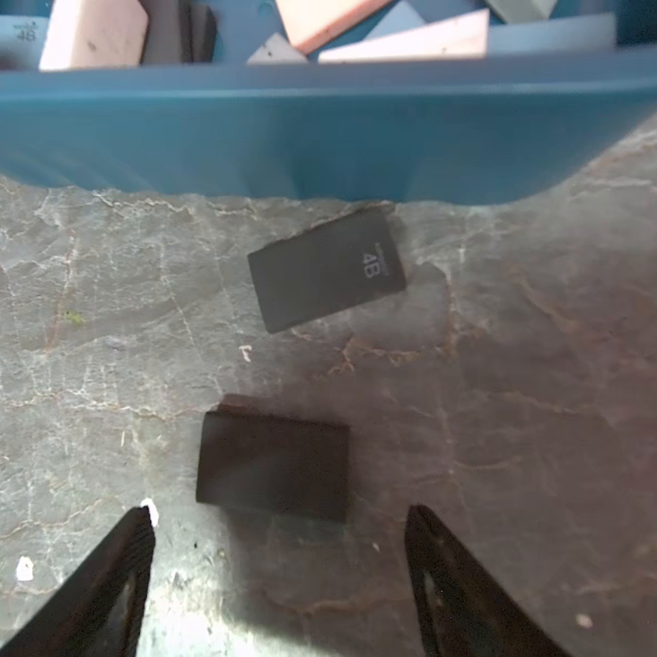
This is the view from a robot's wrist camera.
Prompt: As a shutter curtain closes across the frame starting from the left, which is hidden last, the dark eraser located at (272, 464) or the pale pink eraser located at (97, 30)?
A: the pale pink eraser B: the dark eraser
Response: B

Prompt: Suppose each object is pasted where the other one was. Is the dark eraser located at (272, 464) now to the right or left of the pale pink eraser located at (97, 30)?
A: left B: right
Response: A

